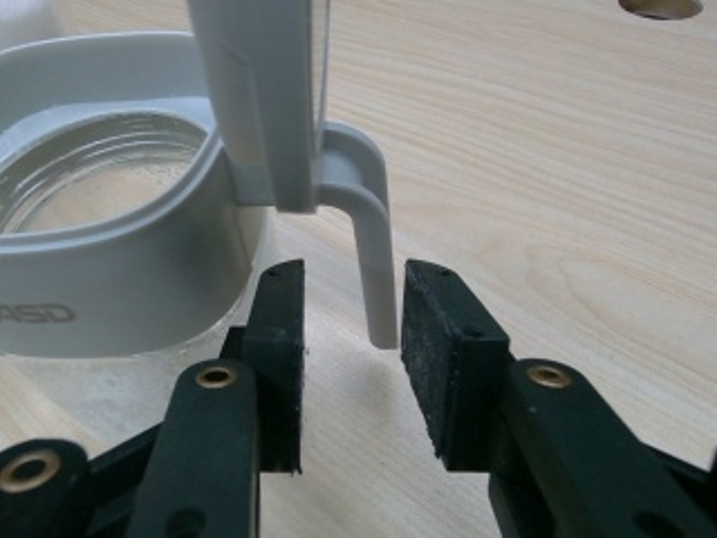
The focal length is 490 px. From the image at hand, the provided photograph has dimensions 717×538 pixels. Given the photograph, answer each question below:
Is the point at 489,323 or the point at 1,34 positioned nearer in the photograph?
the point at 489,323

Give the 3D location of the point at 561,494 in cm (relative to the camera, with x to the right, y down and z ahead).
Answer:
(2.2, 2.5, 5.5)

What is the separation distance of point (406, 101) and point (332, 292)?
5.56 inches

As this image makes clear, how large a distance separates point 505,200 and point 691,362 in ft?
0.310

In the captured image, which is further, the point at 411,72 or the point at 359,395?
the point at 411,72

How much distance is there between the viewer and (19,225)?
120mm

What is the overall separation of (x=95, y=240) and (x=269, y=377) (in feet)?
0.119

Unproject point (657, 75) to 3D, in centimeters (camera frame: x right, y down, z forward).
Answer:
(17.0, -11.1, 29.5)

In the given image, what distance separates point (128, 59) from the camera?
0.405 feet

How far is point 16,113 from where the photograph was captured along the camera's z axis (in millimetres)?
119

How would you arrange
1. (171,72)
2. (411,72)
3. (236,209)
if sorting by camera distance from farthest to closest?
(411,72), (171,72), (236,209)

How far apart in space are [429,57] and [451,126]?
0.076 metres

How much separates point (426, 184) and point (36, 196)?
166 millimetres

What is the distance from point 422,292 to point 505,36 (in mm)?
296

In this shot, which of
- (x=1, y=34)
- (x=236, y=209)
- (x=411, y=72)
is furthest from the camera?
(x=411, y=72)

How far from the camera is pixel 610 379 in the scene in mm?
173

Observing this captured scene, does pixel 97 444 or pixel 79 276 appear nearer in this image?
pixel 79 276

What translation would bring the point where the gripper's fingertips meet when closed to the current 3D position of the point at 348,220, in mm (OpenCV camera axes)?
(-3, -28, 110)

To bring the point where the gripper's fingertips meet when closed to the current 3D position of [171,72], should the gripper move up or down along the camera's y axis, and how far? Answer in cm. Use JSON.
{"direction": "up", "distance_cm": 5.9}

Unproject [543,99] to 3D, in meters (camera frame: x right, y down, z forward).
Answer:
(0.102, -0.095, 0.281)

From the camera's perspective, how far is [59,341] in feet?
0.308

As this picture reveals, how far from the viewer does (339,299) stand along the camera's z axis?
19.5 centimetres

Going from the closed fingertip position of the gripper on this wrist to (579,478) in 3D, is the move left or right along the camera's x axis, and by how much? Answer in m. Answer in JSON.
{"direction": "right", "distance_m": 0.025}

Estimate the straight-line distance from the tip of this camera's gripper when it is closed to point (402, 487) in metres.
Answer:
0.072

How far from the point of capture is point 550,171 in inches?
9.56

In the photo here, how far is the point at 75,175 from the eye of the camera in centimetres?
12.9

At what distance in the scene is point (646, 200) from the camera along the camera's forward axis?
22.9 cm
